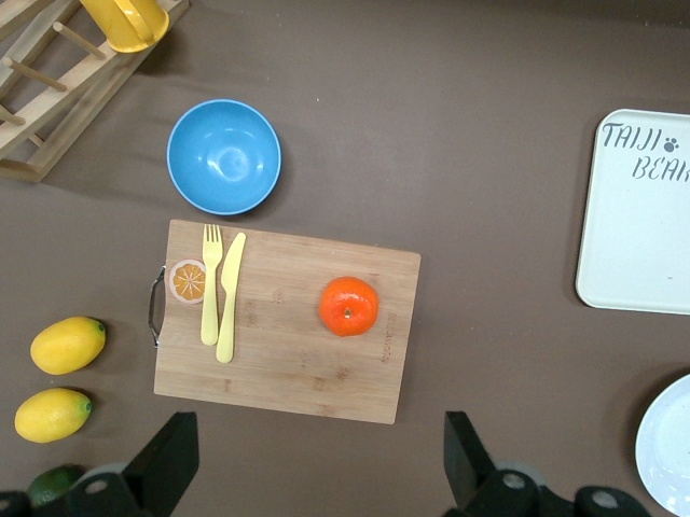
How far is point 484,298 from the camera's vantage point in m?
0.57

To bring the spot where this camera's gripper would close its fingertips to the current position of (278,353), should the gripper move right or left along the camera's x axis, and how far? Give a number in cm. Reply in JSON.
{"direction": "left", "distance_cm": 8.3}

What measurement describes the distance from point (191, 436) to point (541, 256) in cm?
53.6

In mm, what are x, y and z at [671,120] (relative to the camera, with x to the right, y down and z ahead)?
(433, -192, 556)

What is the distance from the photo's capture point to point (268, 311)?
0.56 meters

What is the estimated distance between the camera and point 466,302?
0.57 meters

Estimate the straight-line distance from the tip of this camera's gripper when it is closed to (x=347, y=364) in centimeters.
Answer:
40.7

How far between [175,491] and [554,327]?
56.5cm

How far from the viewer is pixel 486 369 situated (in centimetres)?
58.2

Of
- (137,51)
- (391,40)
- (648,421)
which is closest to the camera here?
(137,51)

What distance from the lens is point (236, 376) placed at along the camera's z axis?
561 mm

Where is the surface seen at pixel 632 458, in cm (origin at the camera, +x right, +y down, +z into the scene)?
(41.1, 28.3, 60.0)

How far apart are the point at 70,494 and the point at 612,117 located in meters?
0.67

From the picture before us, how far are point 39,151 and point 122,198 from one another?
0.11 metres

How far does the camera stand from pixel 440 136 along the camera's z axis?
553 mm

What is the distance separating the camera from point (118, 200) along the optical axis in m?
0.55

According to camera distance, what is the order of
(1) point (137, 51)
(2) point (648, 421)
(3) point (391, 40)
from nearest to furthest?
(1) point (137, 51), (3) point (391, 40), (2) point (648, 421)

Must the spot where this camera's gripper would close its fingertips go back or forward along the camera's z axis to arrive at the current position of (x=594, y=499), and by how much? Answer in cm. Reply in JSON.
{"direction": "back", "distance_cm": 6.9}

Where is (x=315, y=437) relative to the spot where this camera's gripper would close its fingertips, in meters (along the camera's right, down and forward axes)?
(-0.036, 0.183, 0.420)

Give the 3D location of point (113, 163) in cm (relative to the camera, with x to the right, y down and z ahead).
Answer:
(-30.8, -13.1, 54.3)

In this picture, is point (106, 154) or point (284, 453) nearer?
point (106, 154)

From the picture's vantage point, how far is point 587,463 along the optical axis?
59.9cm

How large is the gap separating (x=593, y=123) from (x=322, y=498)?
639 mm

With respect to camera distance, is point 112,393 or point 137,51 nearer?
point 137,51

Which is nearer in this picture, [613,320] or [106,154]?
[106,154]

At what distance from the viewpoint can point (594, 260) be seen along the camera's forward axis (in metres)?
0.57

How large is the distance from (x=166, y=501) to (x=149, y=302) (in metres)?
0.48
